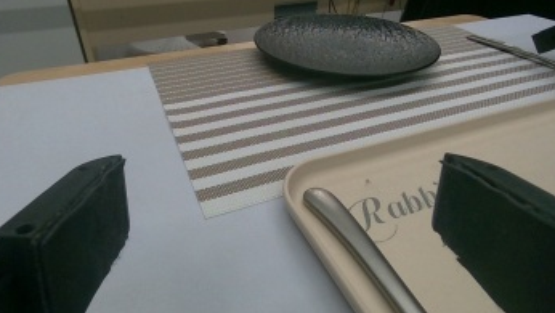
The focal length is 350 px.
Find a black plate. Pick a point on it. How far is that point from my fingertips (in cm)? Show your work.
Where the fingertips would meet: pixel (272, 171), depth ≈ 11.4 cm
Black plate: pixel (347, 42), depth ≈ 43.0 cm
Ahead = object depth - fingertip depth = 43.0 - 11.4 = 31.6 cm
Right of the fingertips ≈ 12.0 cm
Down from the fingertips ≈ -13.9 cm
Straight-line distance = √(ahead² + right² + down²) = √(31.6² + 12.0² + (-13.9)²) = 36.5 cm
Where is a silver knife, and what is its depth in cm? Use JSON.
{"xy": [368, 252], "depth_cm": 17.7}
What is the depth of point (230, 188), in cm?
22.9
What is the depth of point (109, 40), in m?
1.338
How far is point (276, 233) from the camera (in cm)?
19.8
